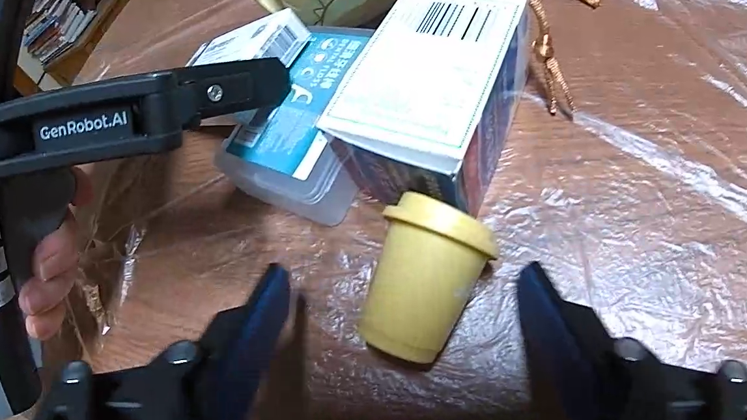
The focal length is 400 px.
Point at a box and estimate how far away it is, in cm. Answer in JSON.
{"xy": [420, 115], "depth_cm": 10.9}
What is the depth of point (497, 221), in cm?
13.6
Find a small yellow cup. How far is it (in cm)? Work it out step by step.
Location: (434, 256)
Edges: (379, 260), (465, 303)
Size in the image = sqrt((465 - 379)^2 + (303 - 260)^2) = 96 px
Physical size ≈ 2.7 cm
Depth = focal length * physical size / size in the image = 400 * 2.7 / 96 = 11.2 cm
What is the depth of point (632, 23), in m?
0.169
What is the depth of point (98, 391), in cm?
5.6
